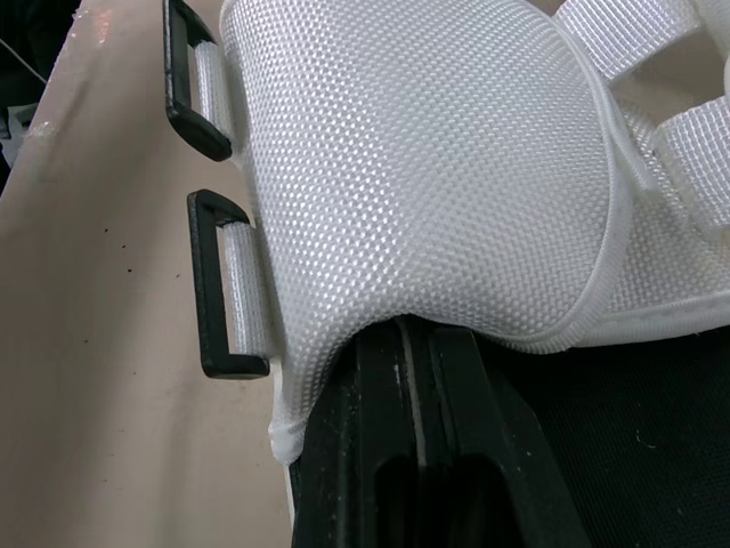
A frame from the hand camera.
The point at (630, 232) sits 9 cm from the camera.
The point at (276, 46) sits 9 cm from the camera.
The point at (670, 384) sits 10 cm from the camera.
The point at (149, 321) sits 14 cm from the camera.
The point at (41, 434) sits 12 cm from the camera.
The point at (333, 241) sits 7 cm from the camera.
